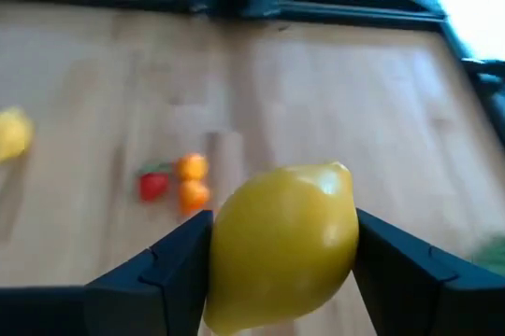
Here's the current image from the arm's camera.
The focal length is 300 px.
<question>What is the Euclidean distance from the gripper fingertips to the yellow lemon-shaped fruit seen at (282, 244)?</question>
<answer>0.032 m</answer>
